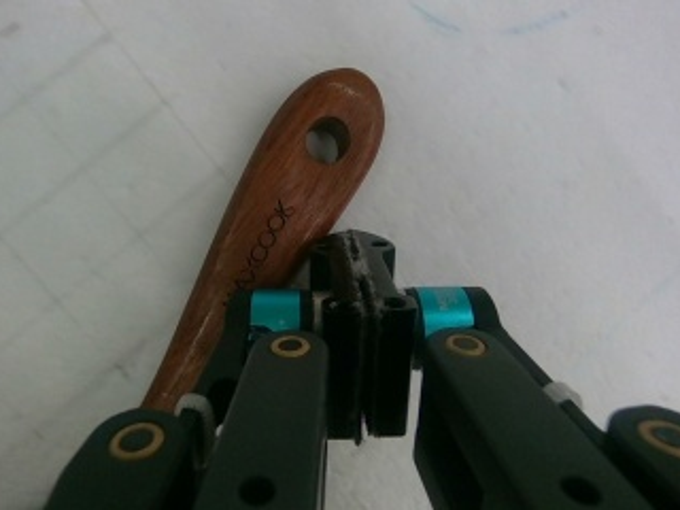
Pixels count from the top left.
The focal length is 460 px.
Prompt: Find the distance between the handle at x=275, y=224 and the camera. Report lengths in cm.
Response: 9.0 cm

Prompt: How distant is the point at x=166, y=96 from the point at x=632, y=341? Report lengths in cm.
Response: 13.2 cm

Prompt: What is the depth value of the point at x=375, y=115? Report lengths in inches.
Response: 3.5 in

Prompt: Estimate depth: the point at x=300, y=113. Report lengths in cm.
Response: 8.8 cm

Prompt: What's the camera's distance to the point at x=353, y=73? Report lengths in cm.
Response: 8.8 cm

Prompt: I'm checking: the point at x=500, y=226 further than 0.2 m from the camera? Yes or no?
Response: no

